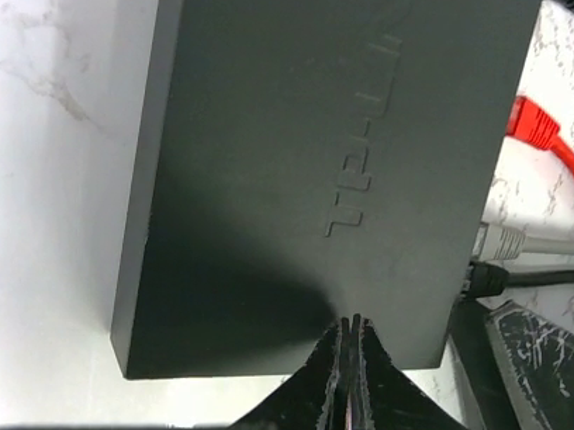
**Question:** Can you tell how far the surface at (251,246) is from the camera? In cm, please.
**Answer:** 13.7 cm

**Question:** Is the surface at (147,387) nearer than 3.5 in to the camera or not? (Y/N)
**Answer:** N

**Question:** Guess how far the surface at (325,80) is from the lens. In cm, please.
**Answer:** 13.6 cm

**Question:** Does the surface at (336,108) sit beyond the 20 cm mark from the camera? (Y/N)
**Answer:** N

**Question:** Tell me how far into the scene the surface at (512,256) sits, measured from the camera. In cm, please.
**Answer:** 19.1 cm

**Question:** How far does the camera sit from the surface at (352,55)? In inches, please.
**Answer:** 5.4 in

